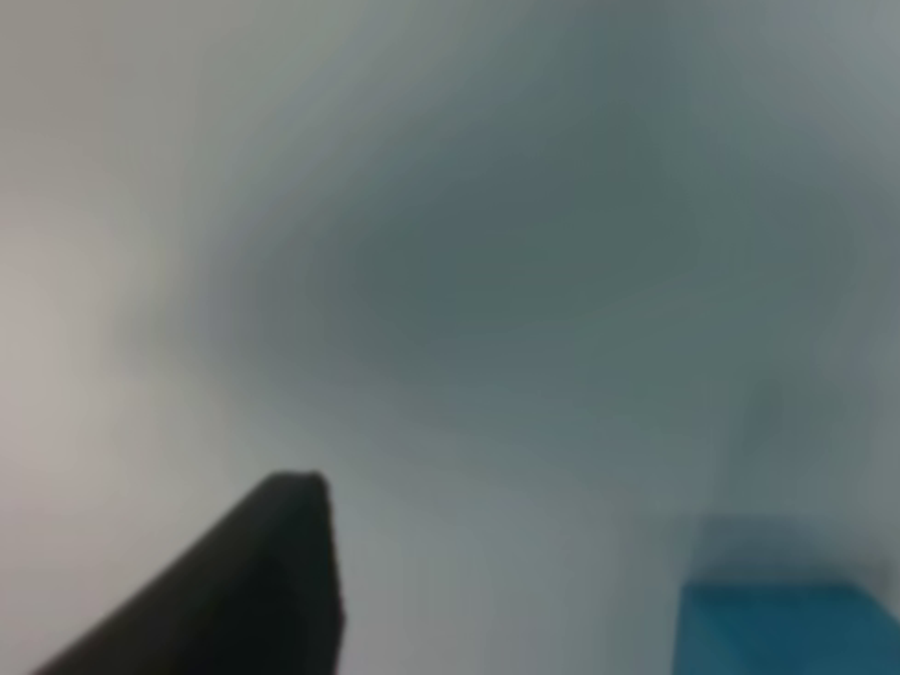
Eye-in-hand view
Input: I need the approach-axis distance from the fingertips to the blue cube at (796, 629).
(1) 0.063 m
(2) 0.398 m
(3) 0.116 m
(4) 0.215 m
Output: 1
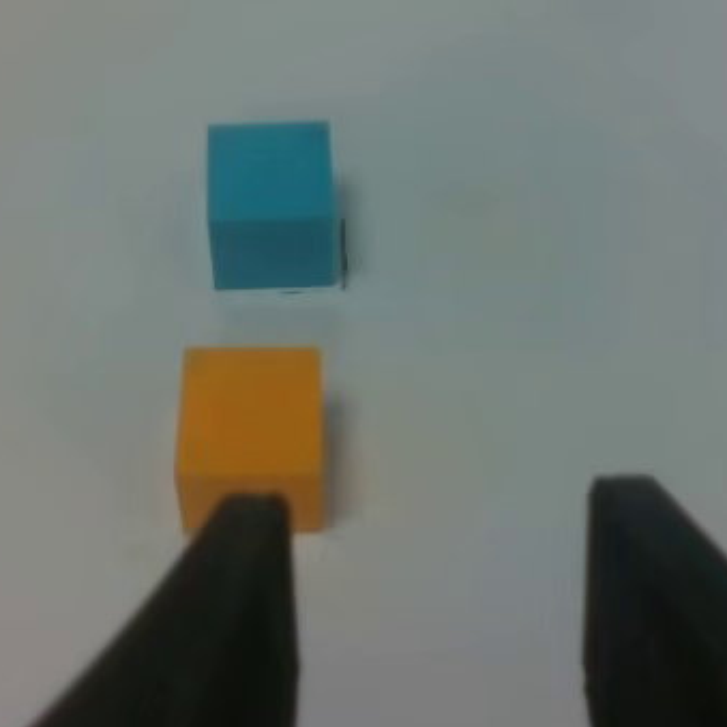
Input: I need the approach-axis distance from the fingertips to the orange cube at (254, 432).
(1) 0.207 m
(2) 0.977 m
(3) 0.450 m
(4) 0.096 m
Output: 1
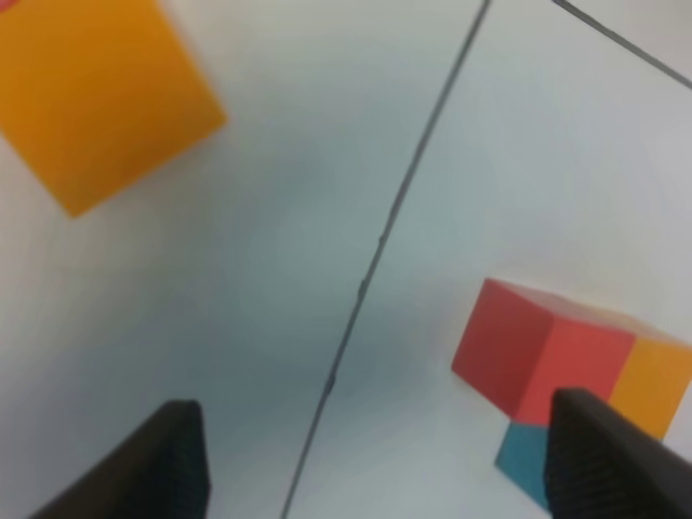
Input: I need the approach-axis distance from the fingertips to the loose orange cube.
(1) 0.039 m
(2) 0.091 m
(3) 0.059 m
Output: 1
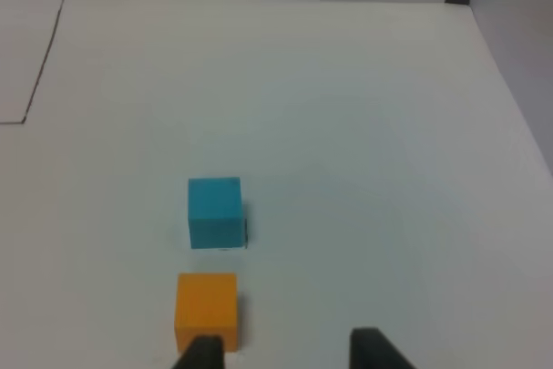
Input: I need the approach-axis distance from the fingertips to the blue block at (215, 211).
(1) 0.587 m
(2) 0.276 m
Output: 2
